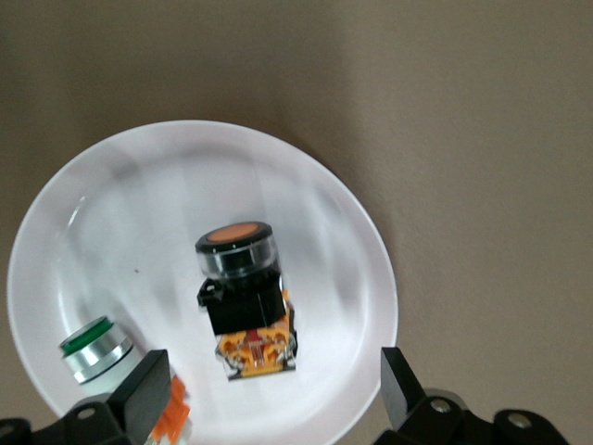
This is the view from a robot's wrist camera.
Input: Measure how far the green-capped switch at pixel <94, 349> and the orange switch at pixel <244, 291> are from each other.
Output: Roughly 7.7cm
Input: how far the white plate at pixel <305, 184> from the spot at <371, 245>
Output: Roughly 4.2cm
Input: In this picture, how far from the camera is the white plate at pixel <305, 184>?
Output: Roughly 16.7cm
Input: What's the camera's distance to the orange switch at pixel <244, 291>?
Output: Roughly 15.4cm
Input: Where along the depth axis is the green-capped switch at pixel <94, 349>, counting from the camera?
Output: Roughly 16.3cm
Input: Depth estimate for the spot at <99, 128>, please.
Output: Roughly 16.9cm
